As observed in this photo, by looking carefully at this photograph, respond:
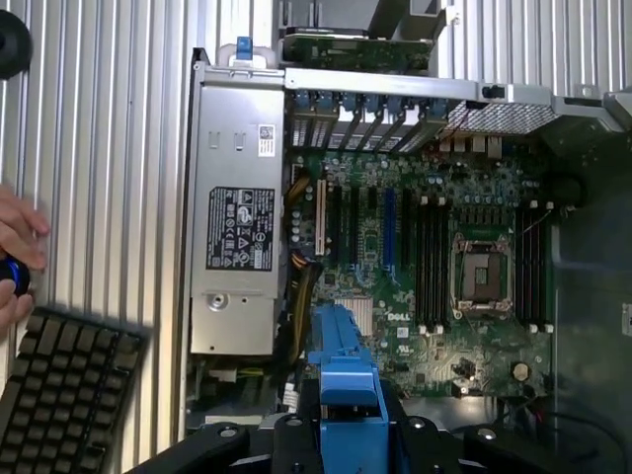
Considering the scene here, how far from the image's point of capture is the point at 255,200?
0.303m

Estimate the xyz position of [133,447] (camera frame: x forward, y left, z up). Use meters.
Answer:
(0.442, 0.209, -0.237)

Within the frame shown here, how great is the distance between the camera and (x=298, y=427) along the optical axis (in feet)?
0.311

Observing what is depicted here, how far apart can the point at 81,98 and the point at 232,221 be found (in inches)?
12.15

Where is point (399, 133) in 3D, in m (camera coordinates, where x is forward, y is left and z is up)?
(0.396, -0.086, 0.110)

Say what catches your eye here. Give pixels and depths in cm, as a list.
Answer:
- keyboard (59, 396): 41.0 cm

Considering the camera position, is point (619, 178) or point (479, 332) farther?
point (479, 332)

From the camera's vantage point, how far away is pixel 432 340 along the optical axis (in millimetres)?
458

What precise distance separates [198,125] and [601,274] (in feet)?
1.394

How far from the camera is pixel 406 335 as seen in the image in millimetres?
454

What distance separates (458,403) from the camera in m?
0.462

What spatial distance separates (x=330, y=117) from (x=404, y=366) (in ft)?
0.948

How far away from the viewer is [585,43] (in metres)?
0.514

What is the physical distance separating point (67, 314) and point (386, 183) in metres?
0.394

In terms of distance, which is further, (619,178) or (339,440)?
(619,178)

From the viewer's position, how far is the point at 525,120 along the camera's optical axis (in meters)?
0.380

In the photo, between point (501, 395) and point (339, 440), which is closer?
point (339, 440)

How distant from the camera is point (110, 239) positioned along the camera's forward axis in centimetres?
45.3
